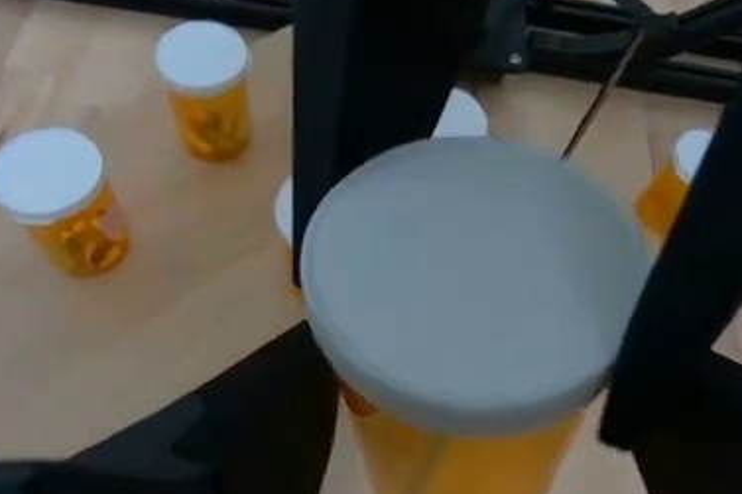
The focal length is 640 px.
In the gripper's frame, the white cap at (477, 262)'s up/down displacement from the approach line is 2.5 centimetres up.
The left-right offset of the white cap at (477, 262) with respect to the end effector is 0.4 centimetres left.
